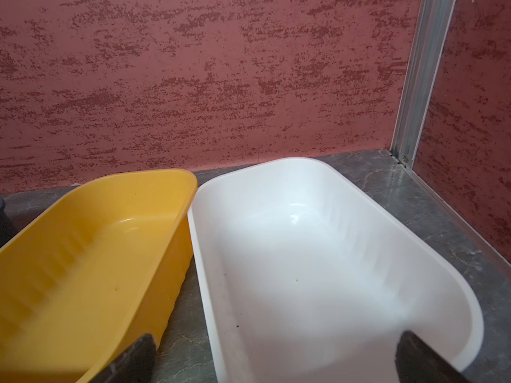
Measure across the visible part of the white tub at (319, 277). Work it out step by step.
True size ≈ 16.8 cm
Opposite edges: (205, 318), (455, 270)
Size in pixels = √((455 - 205)² + (318 - 270)²) = 255 px
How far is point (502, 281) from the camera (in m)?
0.23
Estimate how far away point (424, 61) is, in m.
0.39
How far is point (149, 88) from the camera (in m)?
0.39
